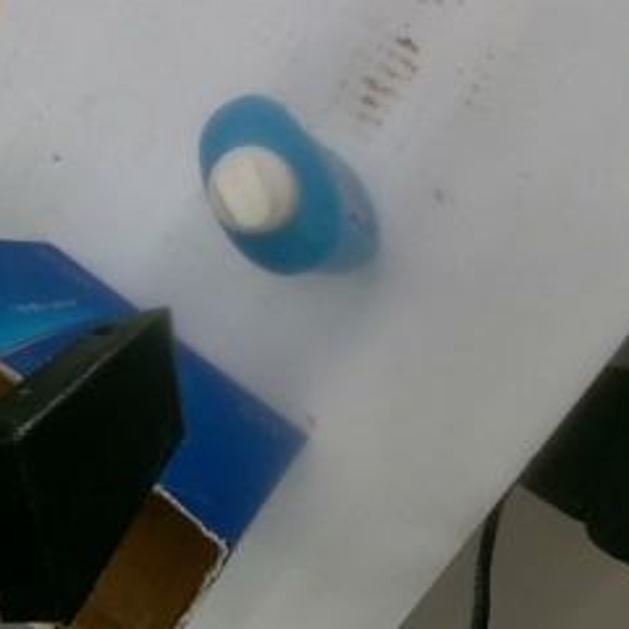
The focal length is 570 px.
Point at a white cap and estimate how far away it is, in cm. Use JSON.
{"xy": [250, 182], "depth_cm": 20.7}
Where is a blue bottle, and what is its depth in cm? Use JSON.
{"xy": [284, 190], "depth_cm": 21.4}
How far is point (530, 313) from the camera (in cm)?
39.4
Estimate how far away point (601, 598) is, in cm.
111.0
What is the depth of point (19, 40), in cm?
41.4
